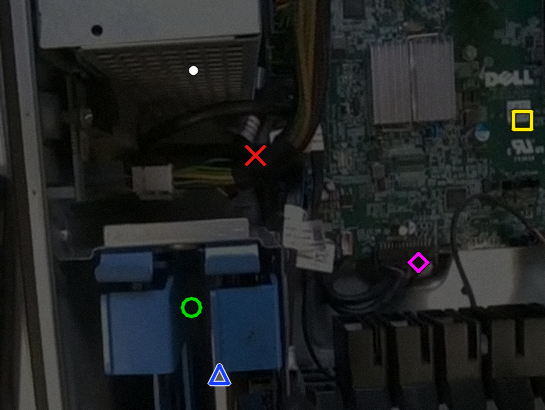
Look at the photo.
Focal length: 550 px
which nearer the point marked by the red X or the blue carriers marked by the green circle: The blue carriers marked by the green circle.
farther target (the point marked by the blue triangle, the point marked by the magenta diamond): The point marked by the magenta diamond.
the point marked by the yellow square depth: 314 mm.
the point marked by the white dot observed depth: 191 mm.
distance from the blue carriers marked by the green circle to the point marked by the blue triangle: 35 mm.
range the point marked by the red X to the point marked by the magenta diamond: 124 mm.
